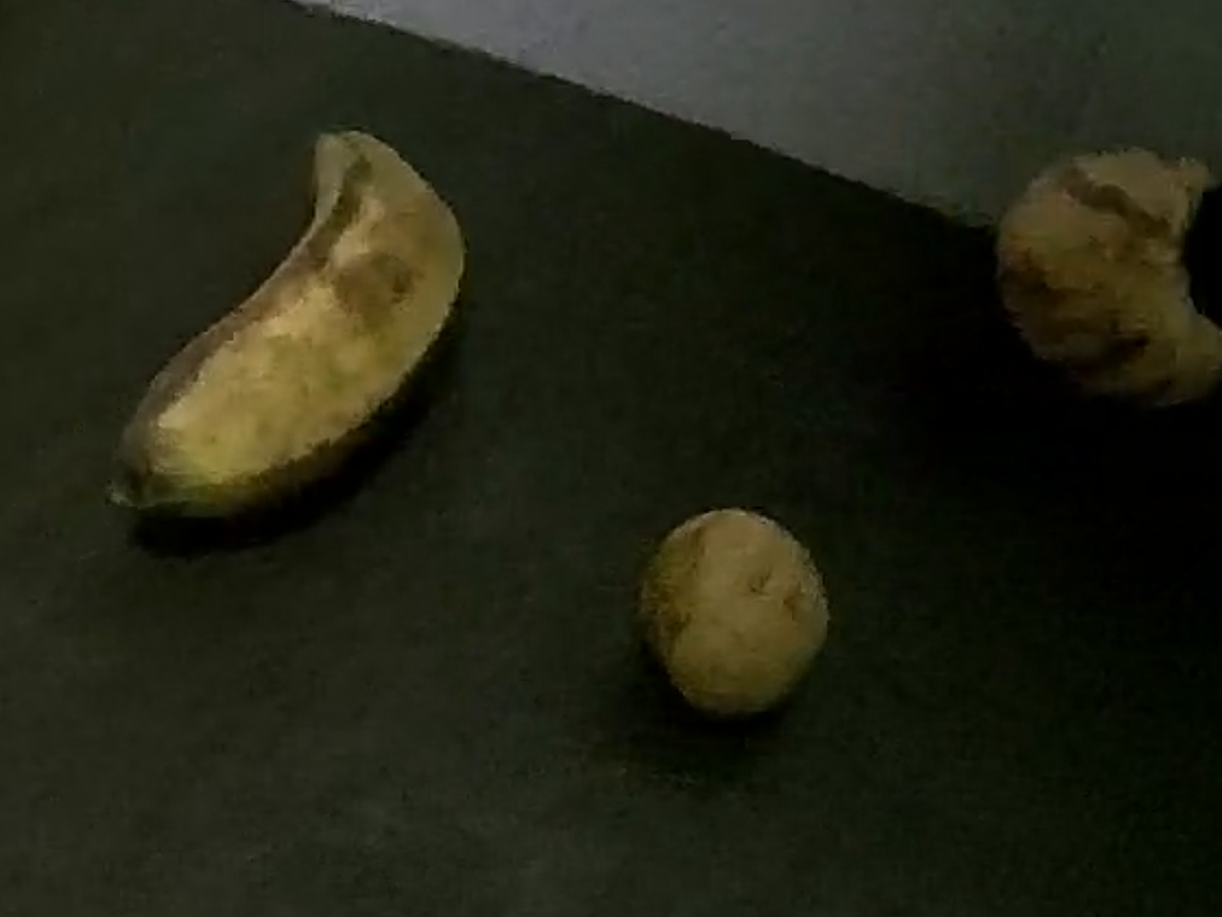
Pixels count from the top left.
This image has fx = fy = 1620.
Operator: Which is horizontally closer to the left edge of the image, the banana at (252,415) or the round yellow fruit at (738,603)?
a: the round yellow fruit
b: the banana
Robot: b: the banana
Operator: If you slide a card upward over the picture from the bottom, which of the round yellow fruit at (738,603) or the banana disappears later?
a: the round yellow fruit
b: the banana
Robot: b: the banana
Operator: Suppose the round yellow fruit at (738,603) is pushed on its right side, camera view. Does it slide toward the banana?
a: no
b: yes
Robot: b: yes
Operator: With a gradient filter shading the lower part of the frame, which of the banana or the round yellow fruit at (738,603) receives heavier shading?
a: the round yellow fruit
b: the banana
Robot: a: the round yellow fruit
